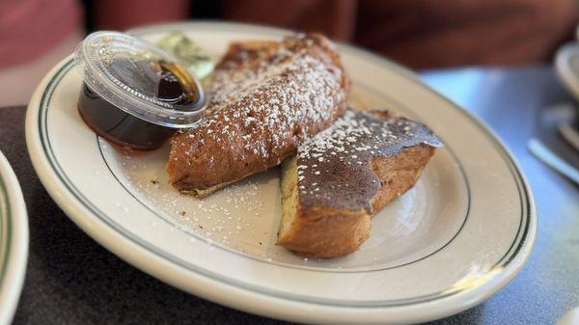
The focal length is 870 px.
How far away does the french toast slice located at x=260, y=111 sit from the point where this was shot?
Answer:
That's 410 mm.
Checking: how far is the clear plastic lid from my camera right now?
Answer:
Close to 399 mm.
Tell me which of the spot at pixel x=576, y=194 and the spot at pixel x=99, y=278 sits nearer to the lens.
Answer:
The spot at pixel x=99, y=278, I think.
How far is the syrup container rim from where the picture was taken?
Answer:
The camera is 385 mm from the syrup container rim.
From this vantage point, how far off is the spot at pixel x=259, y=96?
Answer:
Its depth is about 418 mm.
